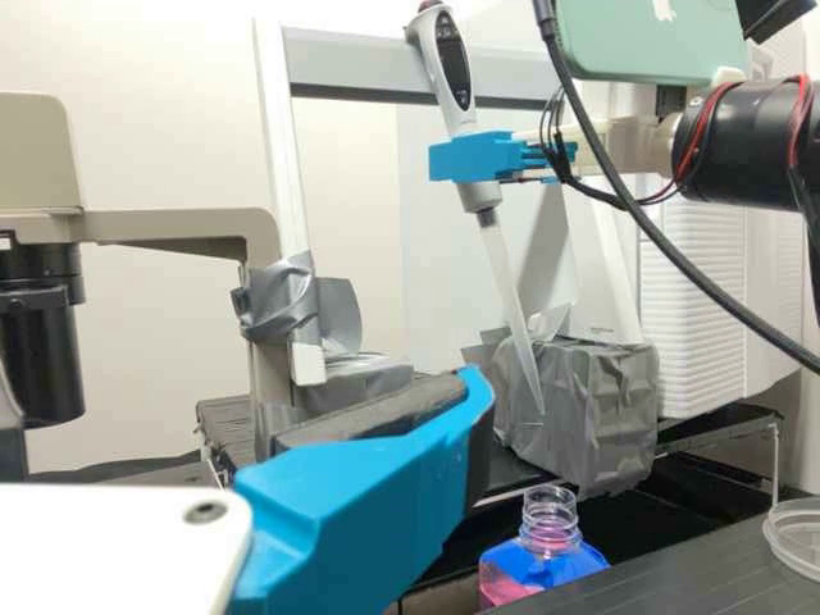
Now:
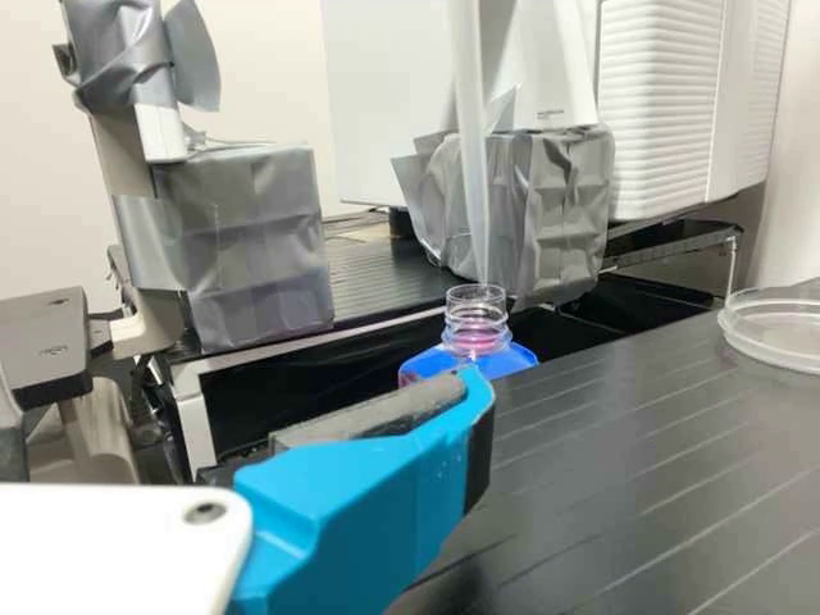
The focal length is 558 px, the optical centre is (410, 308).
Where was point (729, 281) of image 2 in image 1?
[775, 466]
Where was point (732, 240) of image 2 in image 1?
[773, 426]
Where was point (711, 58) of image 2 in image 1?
[737, 280]
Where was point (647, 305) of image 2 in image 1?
[698, 481]
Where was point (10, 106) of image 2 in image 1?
[130, 279]
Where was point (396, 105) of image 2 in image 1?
[463, 298]
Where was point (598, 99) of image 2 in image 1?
[642, 317]
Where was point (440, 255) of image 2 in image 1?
[503, 436]
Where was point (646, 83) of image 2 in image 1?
[682, 308]
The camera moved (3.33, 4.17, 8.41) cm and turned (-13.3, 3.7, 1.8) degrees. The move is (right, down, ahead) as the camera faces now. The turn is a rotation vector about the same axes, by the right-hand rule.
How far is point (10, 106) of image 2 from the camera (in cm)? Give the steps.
Match in image 1: (130, 279)
Lens distortion: small
Without the rotation = (130, 279) rotated by (13.3, -3.7, -1.8) degrees = (68, 152)
Shift in x = 68 − 10 = 58 px
Pixels from centre = 68 − 410 = -342 px
Depth = (focal length × move right − pixels from centre × move ahead) ÷ shift = (558 × 3.33 − (-342) × 8.41) ÷ 58 = (1858.14 − (-2876.22)) ÷ 58 = 4734.36 ÷ 58 = 81.6 cm
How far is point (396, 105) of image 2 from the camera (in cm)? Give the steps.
Match in image 1: (463, 298)
Lens distortion: small
Without the rotation = (463, 298) rotated by (13.3, -3.7, -1.8) degrees = (425, 165)
Shift in y = 165 − 105 = 60 px
Pixels from centre = 165 − 308 = -143 px
Depth = (focal length × move down − pixels from centre × move ahead) ÷ shift = (558 × 4.17 − (-143) × 8.41) ÷ 60 = (2326.86 − (-1202.63)) ÷ 60 = 3529.49 ÷ 60 = 58.8 cm
